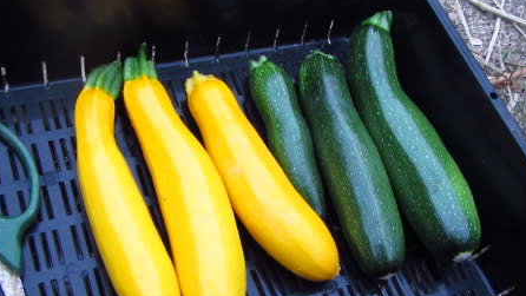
Question: Can you tell whether the green zucchini at pixel 411,148 is broader than 8 centimeters?
Answer: nope

Question: Quick one: depth of the green zucchini at pixel 411,148 in centimetres? Tell me briefly.
Answer: Roughly 70.2 centimeters.

Question: Work out how far the harvested vegetable at pixel 190,208 is from the camera's viewpoint. Answer in centimetres. Tell me briefly.
Answer: 63.5 centimeters or so.

Question: distance between the harvested vegetable at pixel 190,208 and the green zucchini at pixel 411,148 in centimetres? Tell me briefly.
Answer: Just about 16.1 centimeters.

